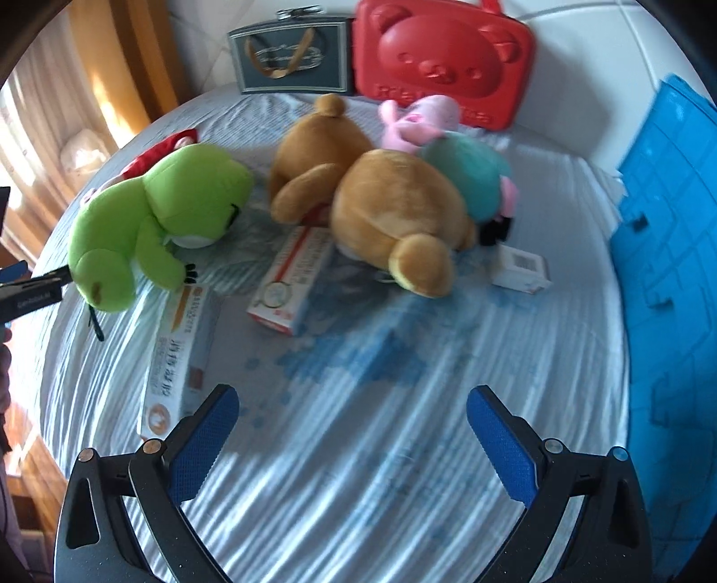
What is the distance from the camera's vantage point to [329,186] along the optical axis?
19.5 cm

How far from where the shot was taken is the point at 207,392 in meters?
0.20

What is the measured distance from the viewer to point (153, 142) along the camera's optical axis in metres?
0.40

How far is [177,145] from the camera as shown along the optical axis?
0.23m

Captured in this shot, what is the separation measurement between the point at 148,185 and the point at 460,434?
0.34 meters

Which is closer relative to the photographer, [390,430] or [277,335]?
[390,430]

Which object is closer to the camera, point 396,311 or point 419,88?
point 396,311

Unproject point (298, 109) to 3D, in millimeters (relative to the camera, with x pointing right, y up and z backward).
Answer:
(-100, 355, -398)

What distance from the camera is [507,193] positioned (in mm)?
218

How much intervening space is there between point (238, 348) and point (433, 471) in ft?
0.61

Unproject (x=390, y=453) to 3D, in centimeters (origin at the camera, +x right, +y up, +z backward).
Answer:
(2.7, -10.9, -18.4)

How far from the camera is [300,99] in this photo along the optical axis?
1.376 ft

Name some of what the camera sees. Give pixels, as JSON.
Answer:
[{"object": "red bear-faced case", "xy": [444, 58]}]

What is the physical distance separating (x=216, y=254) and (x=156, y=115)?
0.76 m

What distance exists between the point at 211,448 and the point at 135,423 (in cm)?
19.9

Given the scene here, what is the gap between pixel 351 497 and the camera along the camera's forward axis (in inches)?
6.67

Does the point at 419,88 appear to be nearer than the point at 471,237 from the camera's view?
No

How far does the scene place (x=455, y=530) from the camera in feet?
0.50
